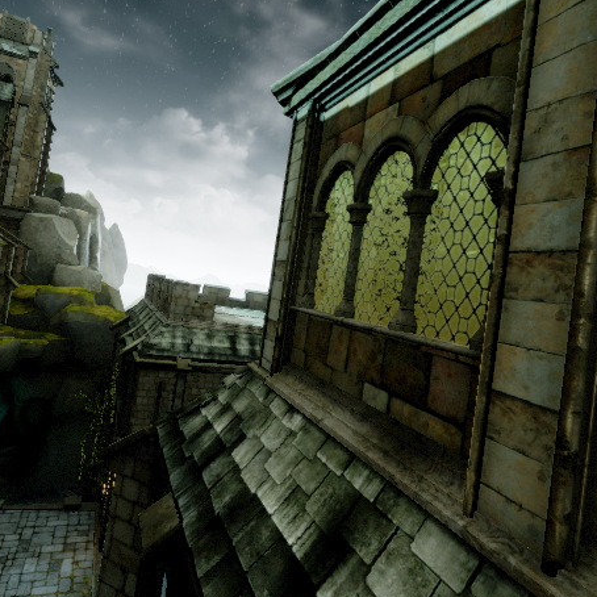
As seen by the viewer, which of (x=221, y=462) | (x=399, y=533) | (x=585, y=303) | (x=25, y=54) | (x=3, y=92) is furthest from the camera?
(x=25, y=54)

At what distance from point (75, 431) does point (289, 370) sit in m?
28.3

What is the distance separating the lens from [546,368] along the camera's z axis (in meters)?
2.48

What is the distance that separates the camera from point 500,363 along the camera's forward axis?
2732mm

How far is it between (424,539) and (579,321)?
5.38ft

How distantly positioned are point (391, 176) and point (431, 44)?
127 cm

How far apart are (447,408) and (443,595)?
114 centimetres

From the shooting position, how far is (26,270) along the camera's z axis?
114ft

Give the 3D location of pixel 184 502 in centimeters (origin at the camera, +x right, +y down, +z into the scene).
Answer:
(-128, 224, 474)

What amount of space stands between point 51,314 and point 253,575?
3241cm

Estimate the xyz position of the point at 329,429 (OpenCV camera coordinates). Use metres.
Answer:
(0.28, 1.24, 4.20)

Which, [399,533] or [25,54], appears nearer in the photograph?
[399,533]

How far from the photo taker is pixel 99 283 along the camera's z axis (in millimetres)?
37269

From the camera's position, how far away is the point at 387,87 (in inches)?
173

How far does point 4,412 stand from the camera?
28.7 metres

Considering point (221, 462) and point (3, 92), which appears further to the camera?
point (3, 92)

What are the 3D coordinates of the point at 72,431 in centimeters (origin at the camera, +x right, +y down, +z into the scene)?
(-1538, 900, 2807)

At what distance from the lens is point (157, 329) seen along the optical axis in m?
20.5

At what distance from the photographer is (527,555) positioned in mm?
2469

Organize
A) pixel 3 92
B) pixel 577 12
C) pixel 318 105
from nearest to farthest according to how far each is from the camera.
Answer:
pixel 577 12 < pixel 318 105 < pixel 3 92

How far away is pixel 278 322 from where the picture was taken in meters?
5.78

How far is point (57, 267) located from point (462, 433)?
3893 cm

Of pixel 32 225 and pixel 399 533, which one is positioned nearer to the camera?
pixel 399 533
